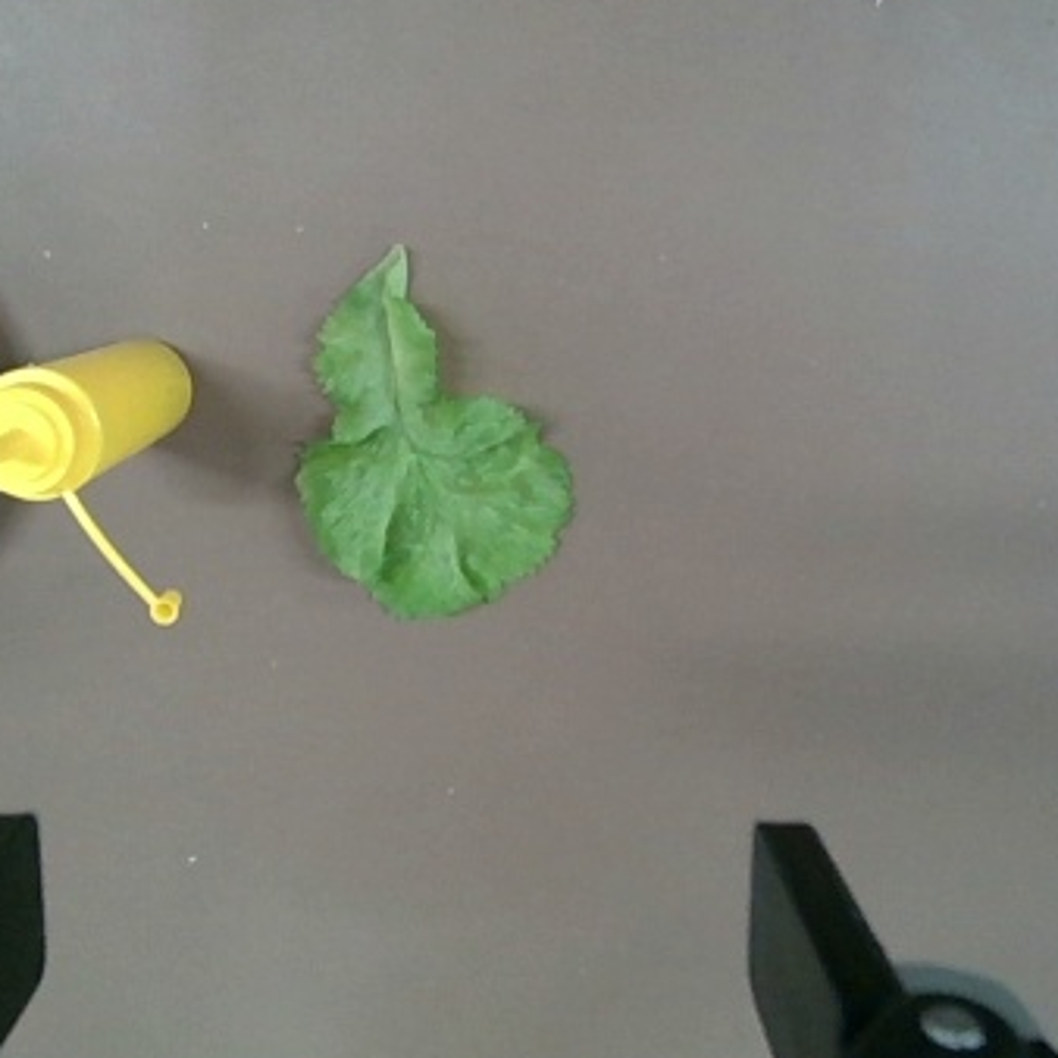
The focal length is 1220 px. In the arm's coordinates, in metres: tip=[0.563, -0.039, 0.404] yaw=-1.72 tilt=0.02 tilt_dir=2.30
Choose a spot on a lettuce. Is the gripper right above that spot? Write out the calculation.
Lettuce: at (427, 474)
Where the gripper would land: (465, 428)
Offset right in the picture ≈ -0.018 m
Offset up in the picture ≈ -0.022 m
Picture right, in the arm's axes = (cos(yaw), sin(yaw)) = (cos(-1.72), sin(-1.72)) = (-0.149, -0.989)
Picture up, in the arm's axes = (-sin(yaw), cos(yaw)) = (0.989, -0.149)
Move = offset right × picture right + offset up × picture up = -0.018 × (-0.149, -0.989) + (-0.022) × (0.989, -0.149) = (-0.019, 0.021) m
Goal = tip + move = (0.563, -0.039) + (-0.019, 0.021) = (0.544, -0.018) m
Distance to move = √((-0.019)² + 0.021²) = 0.028 m
Lined up (within 0.02 m)? 0.028 ≥ 0.02, so no
